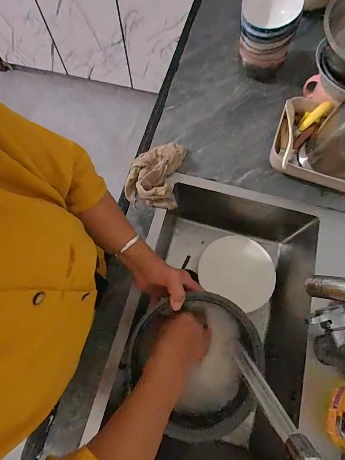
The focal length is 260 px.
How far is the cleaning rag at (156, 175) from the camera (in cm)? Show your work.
Opposite edges: (169, 142), (157, 207)
Actual size ≈ 14.8 cm
Size in the image = √((169 - 157)² + (207 - 142)²) = 66 px
Depth = focal length × actual size / size in the image = 260 × 14.8 / 66 = 58.3 cm
